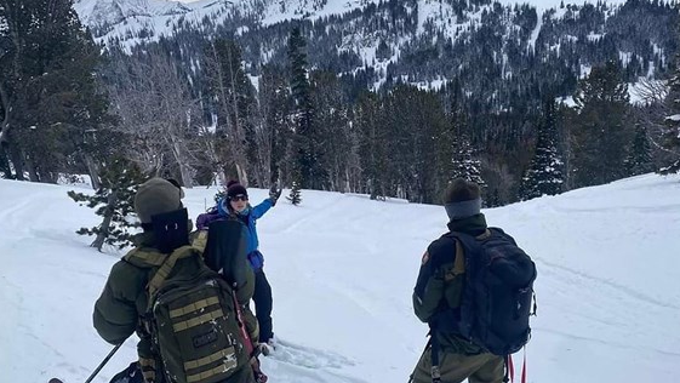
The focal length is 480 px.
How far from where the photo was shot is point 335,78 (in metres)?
43.0

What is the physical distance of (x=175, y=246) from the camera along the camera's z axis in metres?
2.59

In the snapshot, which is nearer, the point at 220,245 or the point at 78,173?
the point at 220,245

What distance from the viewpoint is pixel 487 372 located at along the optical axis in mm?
3439

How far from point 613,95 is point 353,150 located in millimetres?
23696

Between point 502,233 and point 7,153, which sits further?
point 7,153

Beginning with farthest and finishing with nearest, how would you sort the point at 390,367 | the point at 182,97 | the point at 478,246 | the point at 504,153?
the point at 504,153 → the point at 182,97 → the point at 390,367 → the point at 478,246

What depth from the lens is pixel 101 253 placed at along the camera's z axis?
10.4m

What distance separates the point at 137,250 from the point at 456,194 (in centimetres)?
205

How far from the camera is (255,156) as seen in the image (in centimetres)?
3959

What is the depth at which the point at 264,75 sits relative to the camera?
113 ft

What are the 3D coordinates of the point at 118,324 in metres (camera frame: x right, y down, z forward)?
(-1.20, 0.72, 2.64)

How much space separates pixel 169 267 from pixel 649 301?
868cm

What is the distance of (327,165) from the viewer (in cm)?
4426

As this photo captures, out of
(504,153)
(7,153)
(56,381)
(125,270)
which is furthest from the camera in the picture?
(504,153)

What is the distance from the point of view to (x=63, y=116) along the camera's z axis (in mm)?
21755

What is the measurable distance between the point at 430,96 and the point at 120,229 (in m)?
33.7

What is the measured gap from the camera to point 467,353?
328cm

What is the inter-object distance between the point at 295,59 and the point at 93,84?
627 inches

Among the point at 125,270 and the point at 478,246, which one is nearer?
the point at 125,270

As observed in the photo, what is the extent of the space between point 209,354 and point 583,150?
47.4 m

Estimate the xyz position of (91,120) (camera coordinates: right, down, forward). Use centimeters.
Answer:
(-1320, -377, 2594)

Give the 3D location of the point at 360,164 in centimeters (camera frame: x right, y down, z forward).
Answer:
(196, -258, 4526)
